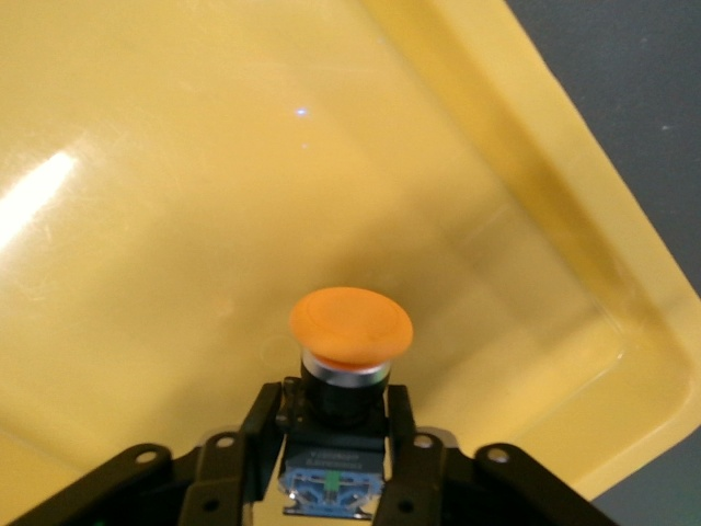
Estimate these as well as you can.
Query: Camera distance of the point at (646, 351)?
Result: About 7.1 in.
Query: Camera distance of the yellow button near (351, 329)?
Result: About 5.2 in.
Query: Camera distance of the point at (101, 373)?
Result: About 6.8 in.
Query: Camera distance of the point at (223, 499)?
Result: About 3.4 in.
Query: Camera distance of the point at (133, 39)?
Result: About 5.1 in.
Query: Camera distance of the point at (220, 490)?
Result: About 3.6 in.
Query: Tell me how far into the scene the point at (244, 66) sits, measured from the camera.
Result: About 5.3 in.
